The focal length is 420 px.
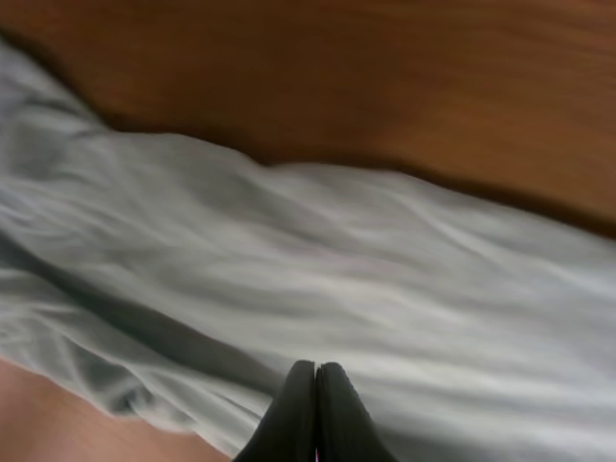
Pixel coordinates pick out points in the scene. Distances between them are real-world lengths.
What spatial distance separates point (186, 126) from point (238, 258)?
6.7 cm

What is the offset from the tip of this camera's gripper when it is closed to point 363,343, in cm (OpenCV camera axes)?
(2.1, 1.1, 7.3)

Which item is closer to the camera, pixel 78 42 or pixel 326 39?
pixel 326 39

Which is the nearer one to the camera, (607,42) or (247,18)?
(607,42)

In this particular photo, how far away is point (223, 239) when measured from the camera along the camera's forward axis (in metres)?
0.190

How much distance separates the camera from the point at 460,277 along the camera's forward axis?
0.513ft

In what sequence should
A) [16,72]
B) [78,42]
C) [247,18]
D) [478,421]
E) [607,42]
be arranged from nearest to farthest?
[607,42] → [478,421] → [247,18] → [78,42] → [16,72]

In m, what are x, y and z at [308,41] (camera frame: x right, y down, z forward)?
(0.000, -0.077, 0.170)

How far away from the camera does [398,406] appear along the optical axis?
16.4cm

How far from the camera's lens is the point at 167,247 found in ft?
0.657

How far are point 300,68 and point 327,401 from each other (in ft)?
0.458

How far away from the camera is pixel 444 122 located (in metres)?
0.154

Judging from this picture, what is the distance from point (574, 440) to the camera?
0.146 meters

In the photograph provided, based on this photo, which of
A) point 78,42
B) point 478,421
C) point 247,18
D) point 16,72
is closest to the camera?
point 478,421

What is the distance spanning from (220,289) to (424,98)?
11.9cm

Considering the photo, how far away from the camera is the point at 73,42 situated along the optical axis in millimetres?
217

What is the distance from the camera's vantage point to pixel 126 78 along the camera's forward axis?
0.678 feet

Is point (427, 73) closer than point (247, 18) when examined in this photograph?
Yes

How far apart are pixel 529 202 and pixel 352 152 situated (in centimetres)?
6.8

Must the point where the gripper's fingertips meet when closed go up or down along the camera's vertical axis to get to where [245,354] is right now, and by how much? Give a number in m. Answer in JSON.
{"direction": "down", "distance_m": 0.022}

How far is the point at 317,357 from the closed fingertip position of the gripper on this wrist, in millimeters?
81

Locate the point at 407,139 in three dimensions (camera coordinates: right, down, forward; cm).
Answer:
(3.8, -3.5, 15.9)

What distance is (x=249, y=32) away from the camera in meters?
0.179

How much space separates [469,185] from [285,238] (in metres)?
0.079

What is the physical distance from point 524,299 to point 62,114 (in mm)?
240

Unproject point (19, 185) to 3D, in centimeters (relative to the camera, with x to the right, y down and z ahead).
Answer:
(-15.1, -2.4, 21.9)

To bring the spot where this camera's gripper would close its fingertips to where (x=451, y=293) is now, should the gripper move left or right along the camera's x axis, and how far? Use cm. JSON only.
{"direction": "right", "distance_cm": 5.3}
